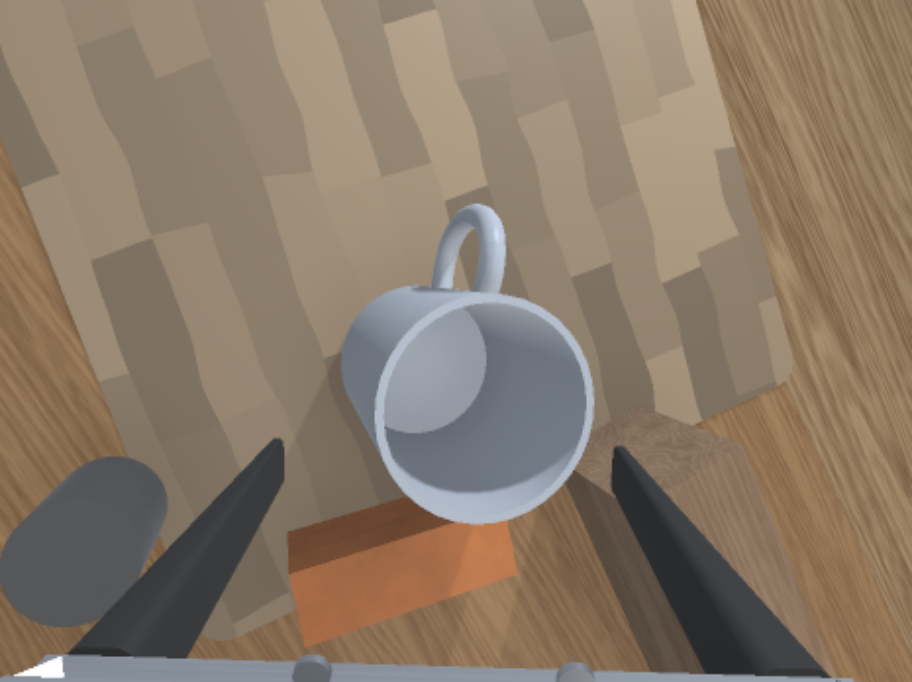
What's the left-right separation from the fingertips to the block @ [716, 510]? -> 118 mm to the right.
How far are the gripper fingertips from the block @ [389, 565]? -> About 140 mm.
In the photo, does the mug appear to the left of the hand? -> No.
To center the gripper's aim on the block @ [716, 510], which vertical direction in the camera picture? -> Down.
